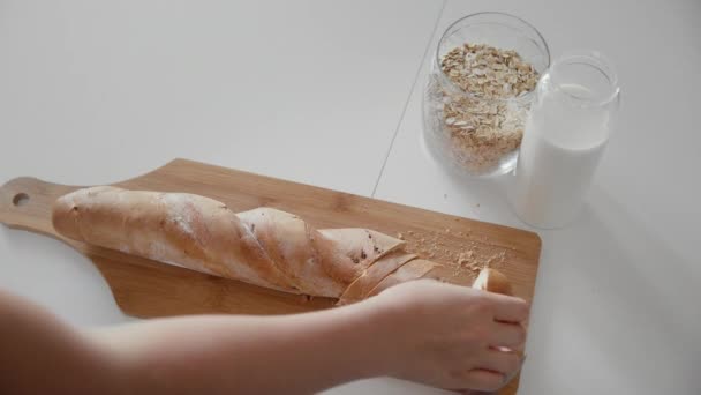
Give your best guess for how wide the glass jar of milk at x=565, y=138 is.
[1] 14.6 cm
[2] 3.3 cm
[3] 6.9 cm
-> 3
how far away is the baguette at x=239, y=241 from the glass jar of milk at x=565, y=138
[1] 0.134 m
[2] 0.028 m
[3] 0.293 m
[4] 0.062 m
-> 3
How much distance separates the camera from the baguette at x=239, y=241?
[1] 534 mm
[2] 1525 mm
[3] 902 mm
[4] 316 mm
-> 3
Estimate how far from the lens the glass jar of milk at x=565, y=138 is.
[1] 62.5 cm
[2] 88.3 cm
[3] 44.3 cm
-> 2
